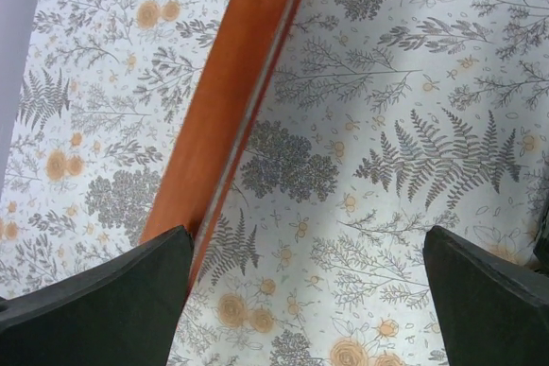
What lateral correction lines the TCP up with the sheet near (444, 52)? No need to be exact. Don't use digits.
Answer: Right: fourteen centimetres.
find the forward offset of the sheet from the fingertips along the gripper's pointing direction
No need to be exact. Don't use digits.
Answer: Twenty-eight centimetres.
